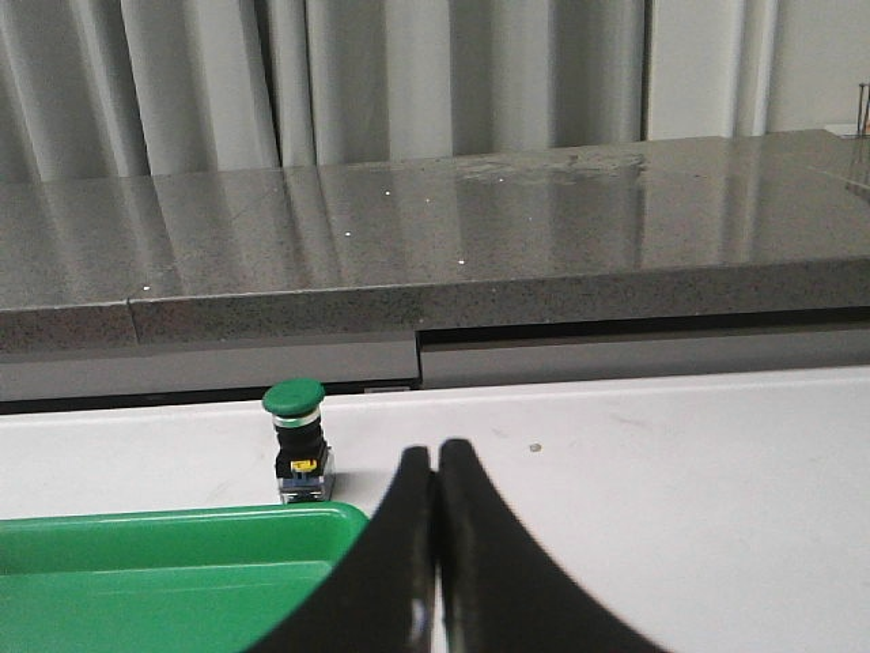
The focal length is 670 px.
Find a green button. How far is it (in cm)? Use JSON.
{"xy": [291, 397], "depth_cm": 41.3}
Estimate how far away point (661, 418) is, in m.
0.500
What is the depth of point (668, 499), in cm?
41.6
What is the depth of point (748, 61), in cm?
102.4
